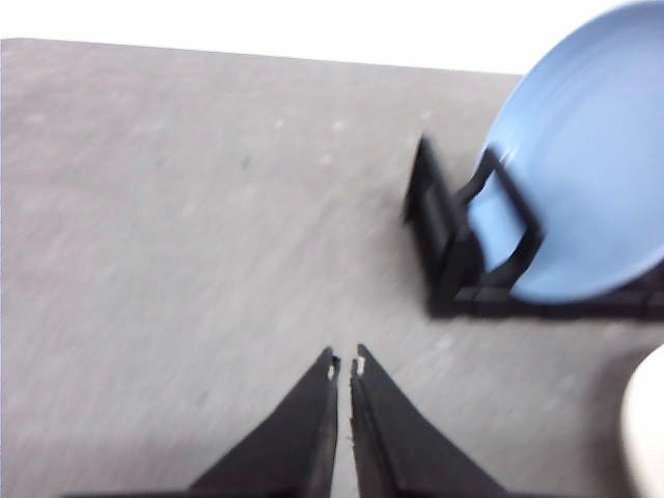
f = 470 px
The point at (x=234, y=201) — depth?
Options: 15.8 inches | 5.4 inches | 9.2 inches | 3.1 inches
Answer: 15.8 inches
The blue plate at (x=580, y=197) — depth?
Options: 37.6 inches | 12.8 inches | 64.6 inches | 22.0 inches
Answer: 12.8 inches
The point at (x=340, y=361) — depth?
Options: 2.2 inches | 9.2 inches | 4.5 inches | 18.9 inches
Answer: 4.5 inches
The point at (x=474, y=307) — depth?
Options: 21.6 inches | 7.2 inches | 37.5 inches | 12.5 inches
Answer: 12.5 inches
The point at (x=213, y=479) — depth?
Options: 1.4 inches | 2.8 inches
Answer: 2.8 inches
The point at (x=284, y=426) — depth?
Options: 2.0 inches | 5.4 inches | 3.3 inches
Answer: 3.3 inches
